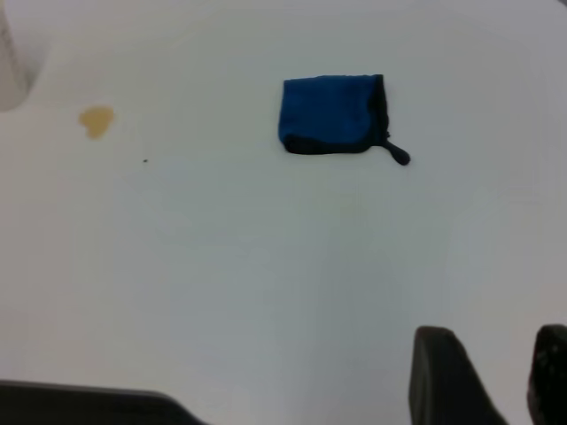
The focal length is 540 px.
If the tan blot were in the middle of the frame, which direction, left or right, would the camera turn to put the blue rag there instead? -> right
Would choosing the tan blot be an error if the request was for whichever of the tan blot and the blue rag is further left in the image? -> no
